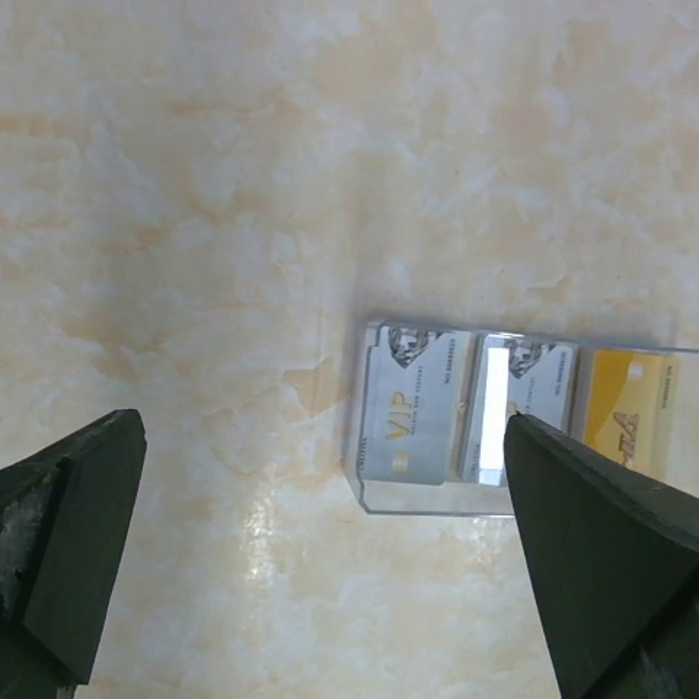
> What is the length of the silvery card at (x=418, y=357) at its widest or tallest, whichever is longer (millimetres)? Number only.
86
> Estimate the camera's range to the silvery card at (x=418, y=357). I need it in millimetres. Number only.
349
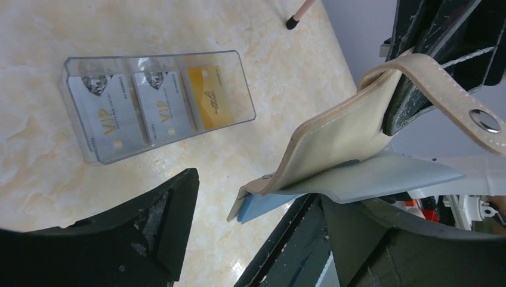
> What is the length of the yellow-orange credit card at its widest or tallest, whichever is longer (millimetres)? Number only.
86
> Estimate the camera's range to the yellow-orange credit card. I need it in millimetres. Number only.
354
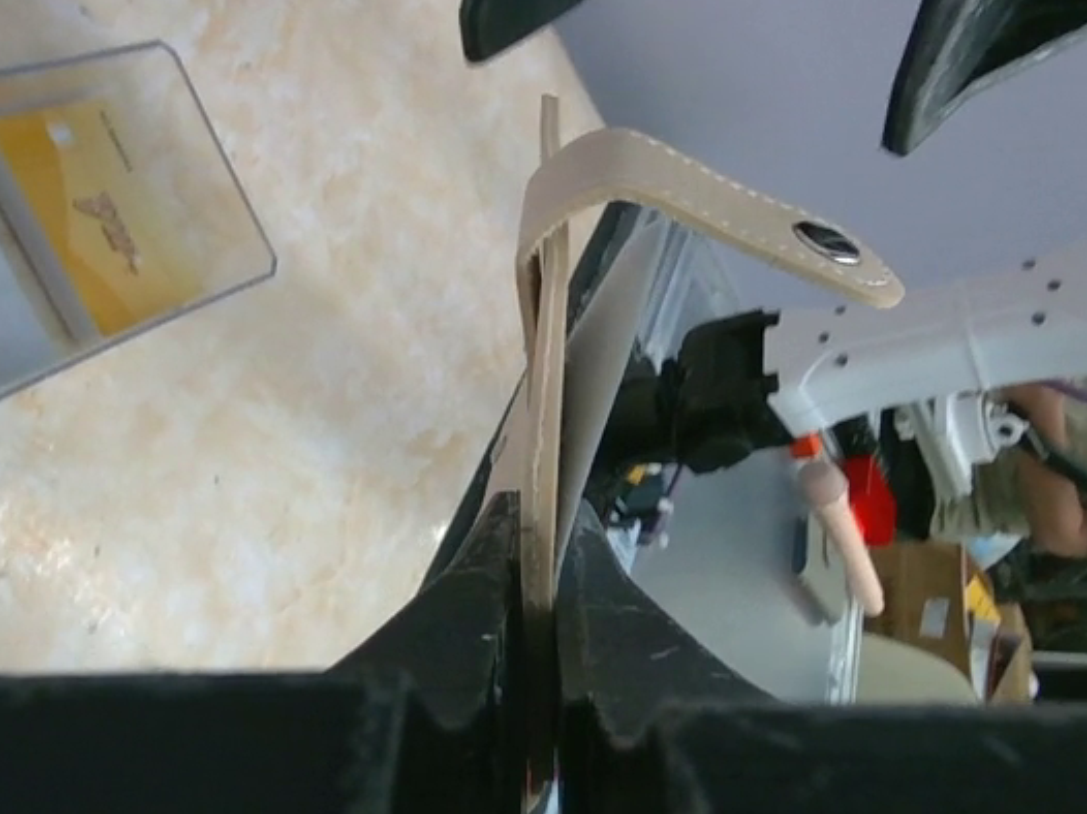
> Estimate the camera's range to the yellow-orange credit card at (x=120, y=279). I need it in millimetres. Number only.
347
